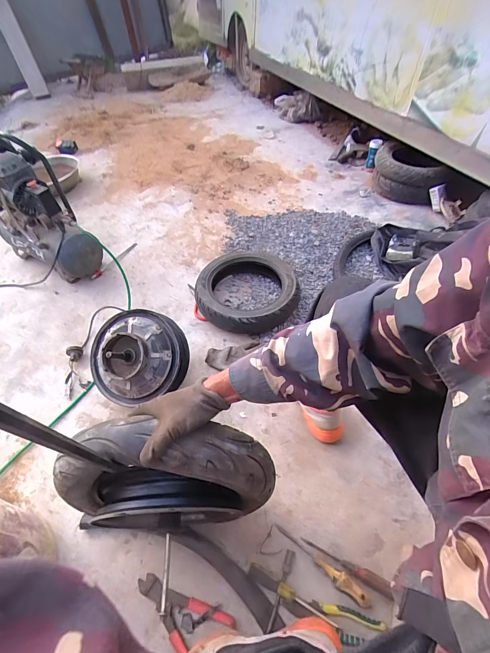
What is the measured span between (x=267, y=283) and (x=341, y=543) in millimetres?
832

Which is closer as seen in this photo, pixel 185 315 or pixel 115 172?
pixel 185 315

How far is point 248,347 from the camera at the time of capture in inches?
40.54

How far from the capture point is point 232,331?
1071 millimetres

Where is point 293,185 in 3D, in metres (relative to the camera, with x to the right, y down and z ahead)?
(0.250, -0.726, 1.674)

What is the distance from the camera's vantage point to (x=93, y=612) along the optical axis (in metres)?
0.083

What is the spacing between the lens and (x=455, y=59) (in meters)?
1.090

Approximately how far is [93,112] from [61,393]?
207.5 cm

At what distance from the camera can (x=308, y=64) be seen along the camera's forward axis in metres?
1.748

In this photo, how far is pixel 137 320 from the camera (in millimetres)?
880

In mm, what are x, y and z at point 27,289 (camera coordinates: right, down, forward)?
(-824, -140, 1233)

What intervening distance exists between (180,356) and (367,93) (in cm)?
150.0

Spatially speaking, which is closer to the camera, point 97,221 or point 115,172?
point 97,221

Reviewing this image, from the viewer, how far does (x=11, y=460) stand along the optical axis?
835 mm

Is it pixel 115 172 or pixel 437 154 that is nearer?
pixel 437 154

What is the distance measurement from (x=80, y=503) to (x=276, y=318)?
70.8 centimetres

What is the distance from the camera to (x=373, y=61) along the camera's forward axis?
4.315 ft

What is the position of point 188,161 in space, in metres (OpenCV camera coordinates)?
(-0.323, -0.942, 1.852)

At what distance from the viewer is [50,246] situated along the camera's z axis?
114.6cm

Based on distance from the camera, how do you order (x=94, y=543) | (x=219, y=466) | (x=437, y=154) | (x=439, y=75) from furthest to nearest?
(x=437, y=154) > (x=439, y=75) > (x=94, y=543) > (x=219, y=466)

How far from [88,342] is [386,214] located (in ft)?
4.402

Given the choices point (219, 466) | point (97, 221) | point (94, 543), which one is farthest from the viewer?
point (97, 221)

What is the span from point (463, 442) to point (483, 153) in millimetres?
1296
